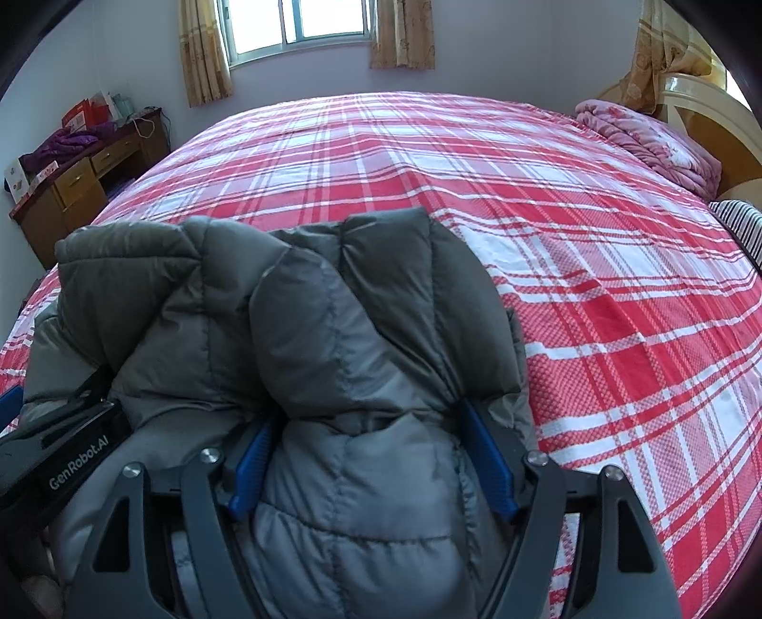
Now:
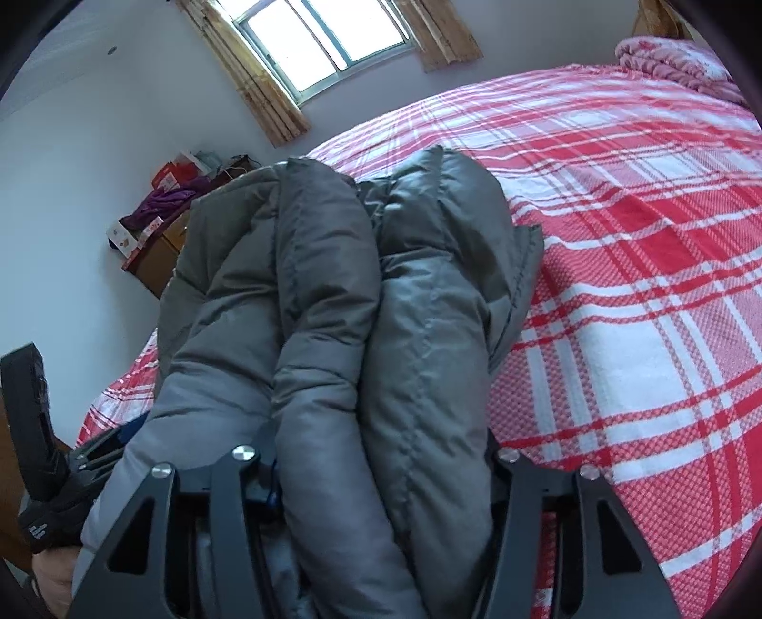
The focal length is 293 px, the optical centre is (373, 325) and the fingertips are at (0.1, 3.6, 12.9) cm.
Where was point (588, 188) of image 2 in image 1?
[563, 271]
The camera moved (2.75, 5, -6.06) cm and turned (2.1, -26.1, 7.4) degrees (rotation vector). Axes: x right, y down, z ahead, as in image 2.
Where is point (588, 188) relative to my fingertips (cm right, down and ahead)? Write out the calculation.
In image 1: (563, 271)
Lens distortion: too large to triangulate
Depth by eye ≈ 16.0 cm
Right of the camera ≈ 16.5 cm
Down from the camera ≈ -10.5 cm
Offset = (right, down, depth) − fingertips = (16.5, -10.5, 16.0) − (0.1, 3.6, 12.9) = (16.4, -14.1, 3.1) cm
Between the fingers? no
